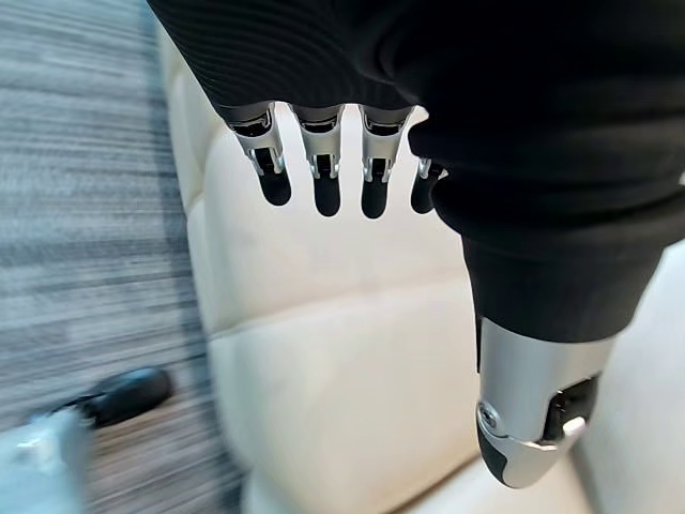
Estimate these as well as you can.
**Estimate the distance from the camera to the point at (317, 171). No need to be exact. Reply in plain English.**
Somewhere near 162 mm.

**From the point at (124, 418), how far is the point at (317, 171)? No need to be exact. Reply in plain English.**
It comes to 543 mm.

**how much behind the point at (206, 26) is the point at (422, 202)
No need to be exact. Reply in plain English.**
Around 85 mm deeper.

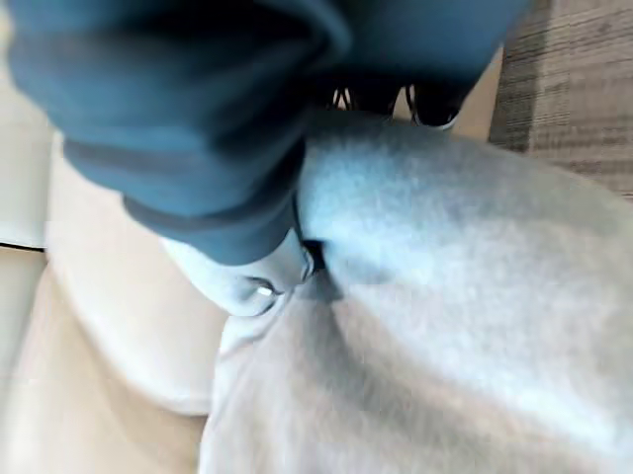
**Estimate the distance from the camera to the point at (252, 211). No need to be exact. Reply in plain English.**
Somewhere near 82 mm.

**From the point at (210, 152), how far is the point at (465, 345)? No need to be exact. Reply in plain English.**
It comes to 89 mm.

**how much behind the point at (210, 152) is the point at (423, 169)
No need to be exact. Reply in plain English.**
Around 23 mm deeper.

